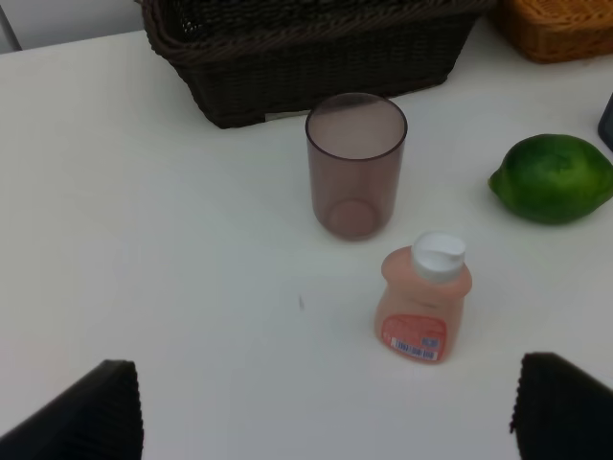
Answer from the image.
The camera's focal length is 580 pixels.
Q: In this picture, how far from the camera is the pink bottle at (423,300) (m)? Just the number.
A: 0.330
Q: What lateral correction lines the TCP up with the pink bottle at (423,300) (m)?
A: right 0.061
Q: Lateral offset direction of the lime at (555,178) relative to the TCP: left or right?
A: right
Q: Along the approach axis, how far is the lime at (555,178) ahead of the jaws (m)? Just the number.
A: 0.301
